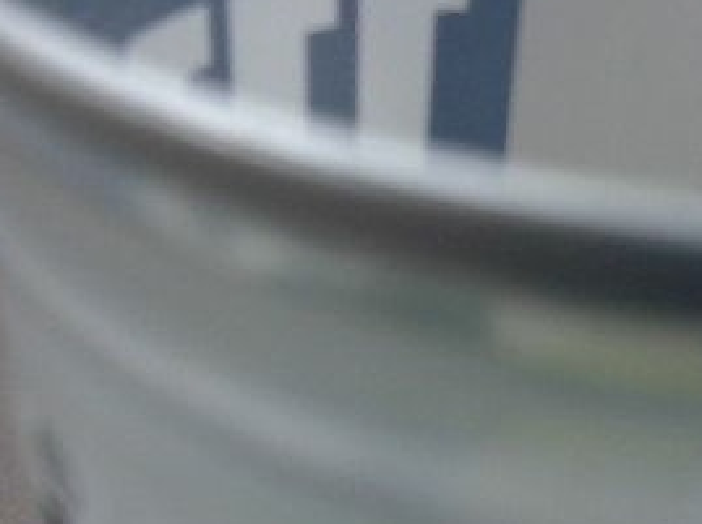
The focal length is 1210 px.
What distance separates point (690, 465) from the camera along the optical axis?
3.25 inches

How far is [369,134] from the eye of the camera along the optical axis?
0.555 feet

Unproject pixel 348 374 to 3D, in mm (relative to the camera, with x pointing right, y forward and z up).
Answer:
(0, 86, -8)

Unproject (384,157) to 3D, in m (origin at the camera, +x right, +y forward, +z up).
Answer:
(0.002, 0.082, 0.007)

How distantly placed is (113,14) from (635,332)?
0.087 m

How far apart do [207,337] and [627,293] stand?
31 mm

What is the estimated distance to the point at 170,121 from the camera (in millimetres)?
87

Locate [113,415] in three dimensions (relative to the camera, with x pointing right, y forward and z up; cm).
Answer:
(-1.9, 10.0, -1.3)

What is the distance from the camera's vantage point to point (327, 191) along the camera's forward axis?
82 millimetres

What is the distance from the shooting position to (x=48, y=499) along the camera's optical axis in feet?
1.031

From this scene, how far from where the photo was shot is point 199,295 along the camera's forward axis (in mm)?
90

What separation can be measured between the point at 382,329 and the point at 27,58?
0.036m

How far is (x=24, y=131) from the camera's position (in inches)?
3.80

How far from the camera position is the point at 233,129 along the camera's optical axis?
0.085 meters

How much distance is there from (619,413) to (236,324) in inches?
1.11

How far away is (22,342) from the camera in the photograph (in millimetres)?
112
